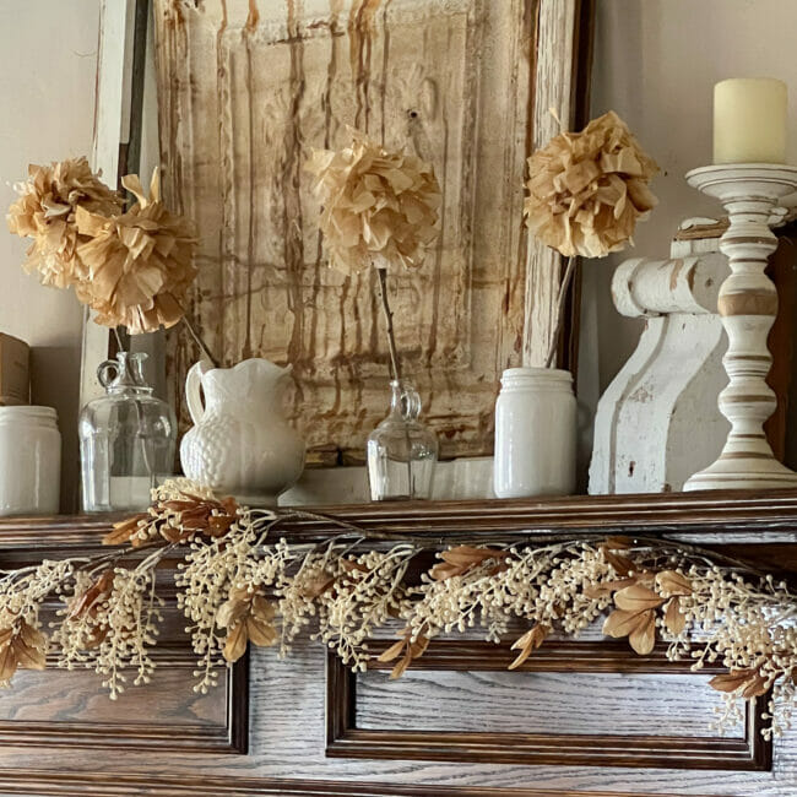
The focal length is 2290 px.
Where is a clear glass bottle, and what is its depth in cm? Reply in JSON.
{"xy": [124, 439], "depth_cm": 257.1}
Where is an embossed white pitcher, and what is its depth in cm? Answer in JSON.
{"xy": [240, 432], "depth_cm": 244.6}
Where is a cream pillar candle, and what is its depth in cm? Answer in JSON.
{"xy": [749, 120], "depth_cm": 222.4}
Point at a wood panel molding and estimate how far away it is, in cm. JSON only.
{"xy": [536, 743], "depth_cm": 227.2}
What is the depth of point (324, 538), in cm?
232.7
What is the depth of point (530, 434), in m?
2.330
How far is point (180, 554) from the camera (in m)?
2.411
